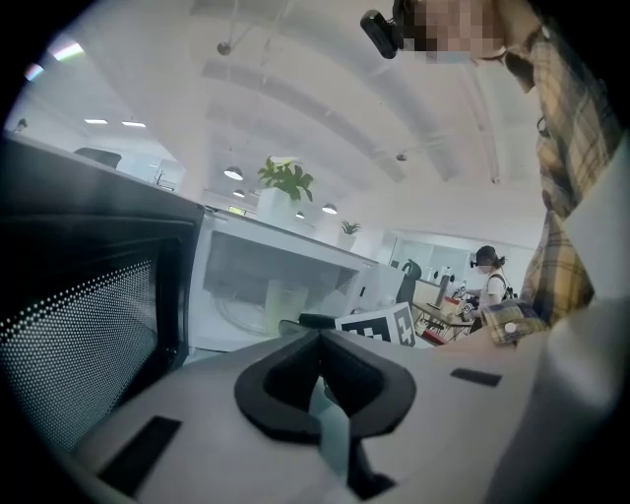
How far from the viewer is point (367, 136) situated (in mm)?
2612

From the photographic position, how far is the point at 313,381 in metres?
0.087

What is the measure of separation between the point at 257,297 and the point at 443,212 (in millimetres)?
4423

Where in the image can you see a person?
[490,276]

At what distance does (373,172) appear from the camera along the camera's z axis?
371.0 centimetres

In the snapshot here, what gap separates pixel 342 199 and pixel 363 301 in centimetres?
559.0

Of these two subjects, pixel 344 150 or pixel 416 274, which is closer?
pixel 416 274

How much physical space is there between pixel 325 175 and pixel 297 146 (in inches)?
50.80

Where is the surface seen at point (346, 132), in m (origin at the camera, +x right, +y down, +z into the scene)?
(0.638, -2.669, 2.701)

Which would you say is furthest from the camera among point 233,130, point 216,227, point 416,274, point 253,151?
point 253,151

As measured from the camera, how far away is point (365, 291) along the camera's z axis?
0.323m

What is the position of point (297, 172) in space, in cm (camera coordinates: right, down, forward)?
(-3.7, -15.5, 26.3)

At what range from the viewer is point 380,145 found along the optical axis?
2.715 m

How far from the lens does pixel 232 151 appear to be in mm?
3638

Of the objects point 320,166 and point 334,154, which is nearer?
point 334,154

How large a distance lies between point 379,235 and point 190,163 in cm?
618.9

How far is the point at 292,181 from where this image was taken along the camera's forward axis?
0.837ft

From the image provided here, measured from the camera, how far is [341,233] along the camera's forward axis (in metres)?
0.412
